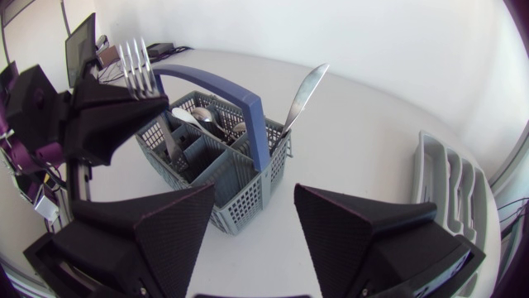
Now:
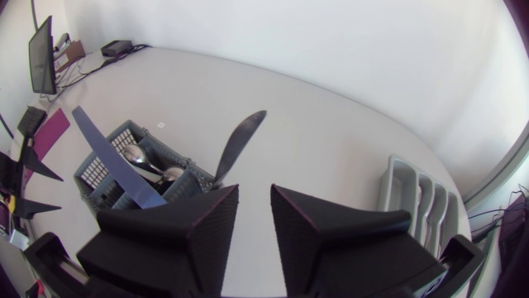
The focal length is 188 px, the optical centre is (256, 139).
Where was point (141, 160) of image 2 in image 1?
[209, 119]
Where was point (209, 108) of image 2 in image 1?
[259, 95]
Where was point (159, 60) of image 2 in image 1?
[204, 59]
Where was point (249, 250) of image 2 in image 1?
hidden
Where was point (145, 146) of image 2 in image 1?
[212, 110]
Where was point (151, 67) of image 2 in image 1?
[197, 64]
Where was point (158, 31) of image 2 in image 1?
[200, 34]
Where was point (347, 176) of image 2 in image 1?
[384, 151]
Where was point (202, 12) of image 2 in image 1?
[245, 15]
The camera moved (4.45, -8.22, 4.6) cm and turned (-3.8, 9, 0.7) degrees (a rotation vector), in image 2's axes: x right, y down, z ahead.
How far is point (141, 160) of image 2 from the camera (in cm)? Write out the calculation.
Match in image 1: (209, 119)
Lens distortion: too large to triangulate
Depth by eye ≈ 24.7 cm
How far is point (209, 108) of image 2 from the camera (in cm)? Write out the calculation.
Match in image 1: (259, 95)
Lens distortion: small
Without the rotation = (259, 95) rotated by (3.8, -9, -0.7) degrees = (228, 81)
Disparity in y = 81 - 108 = -27 px
Pixels from centre = 81 - 139 = -58 px
Depth = (focal length · move down - pixels from centre · move ahead) / disparity = (188 · (-8.22) - (-58) · 4.6) / (-27) = (-1545.36 - (-266.8)) / (-27) = -1278.56 / (-27) = 47.4 cm
